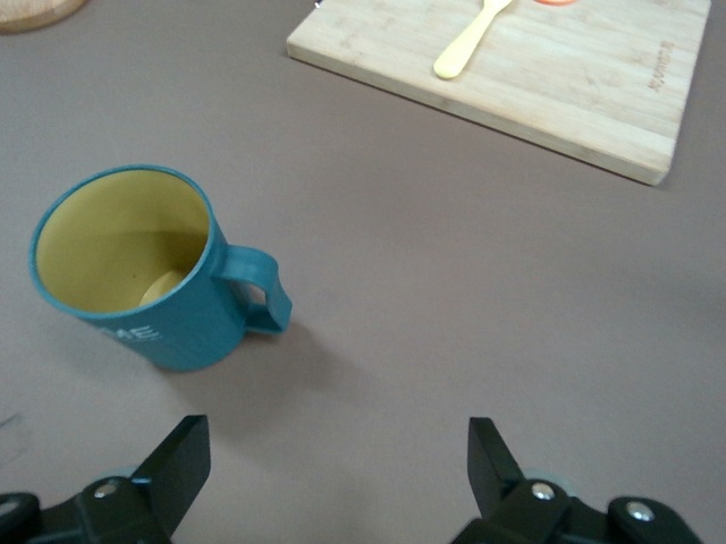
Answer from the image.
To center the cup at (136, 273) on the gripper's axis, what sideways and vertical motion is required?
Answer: left: 13.2 cm and up: 5.5 cm
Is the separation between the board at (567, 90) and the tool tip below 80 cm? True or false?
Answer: true
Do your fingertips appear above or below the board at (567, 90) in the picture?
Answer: below
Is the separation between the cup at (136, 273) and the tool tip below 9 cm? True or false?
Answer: false
